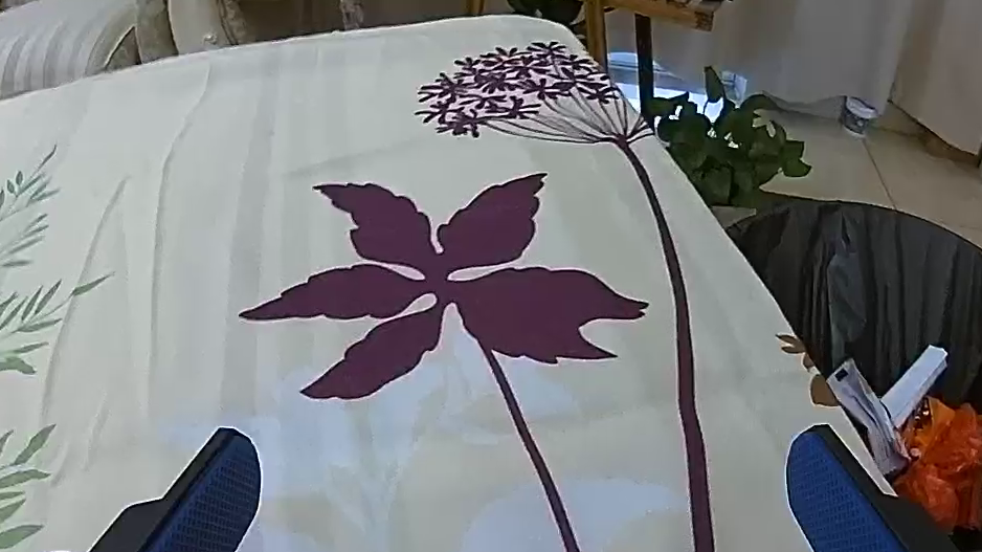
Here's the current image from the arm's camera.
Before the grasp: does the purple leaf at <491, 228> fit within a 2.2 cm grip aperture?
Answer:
No.
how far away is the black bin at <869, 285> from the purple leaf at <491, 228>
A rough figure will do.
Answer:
27 cm.
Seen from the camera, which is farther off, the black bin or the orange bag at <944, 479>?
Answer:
The black bin.
